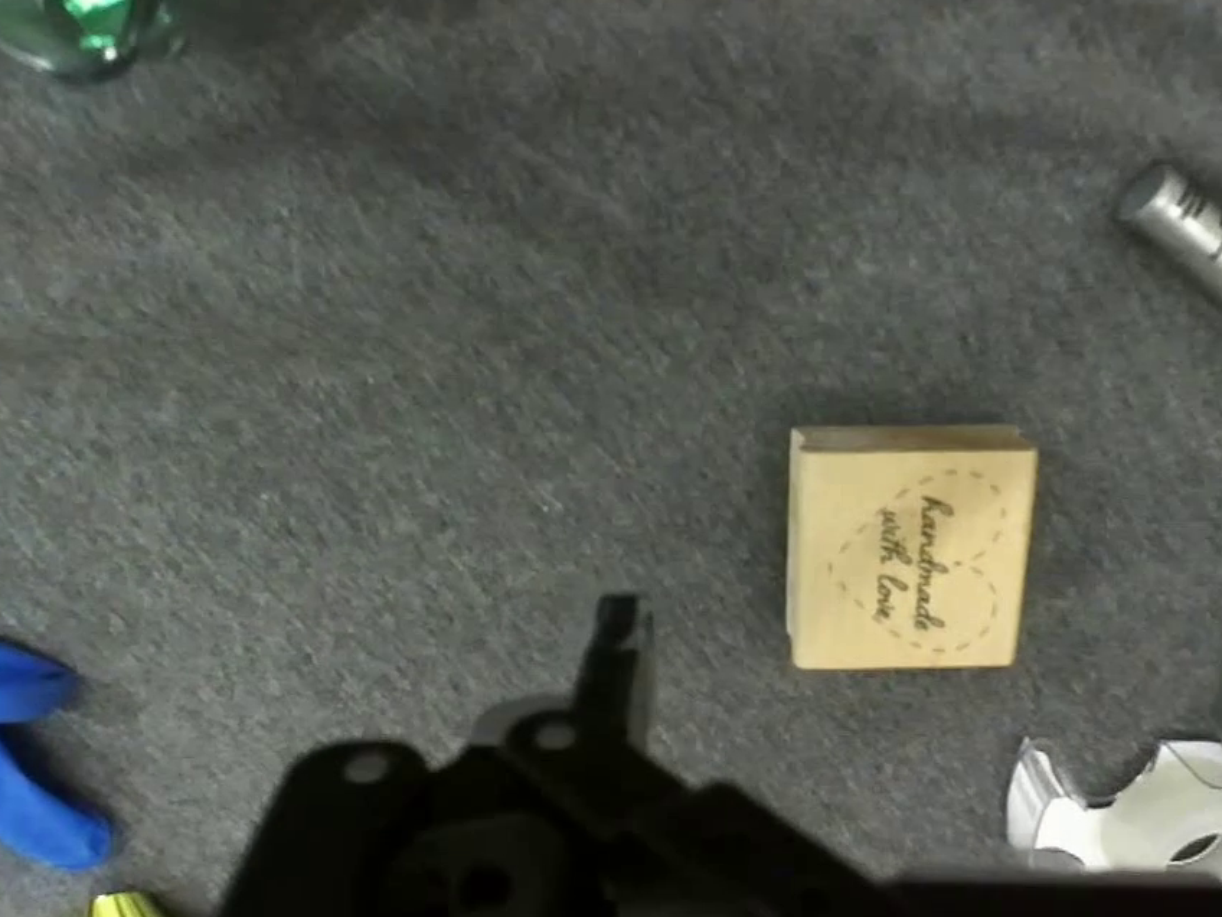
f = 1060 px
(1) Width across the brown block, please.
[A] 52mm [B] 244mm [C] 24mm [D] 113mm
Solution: [A]
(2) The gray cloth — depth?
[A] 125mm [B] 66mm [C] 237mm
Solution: [C]
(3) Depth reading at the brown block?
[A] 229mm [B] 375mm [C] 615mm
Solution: [A]
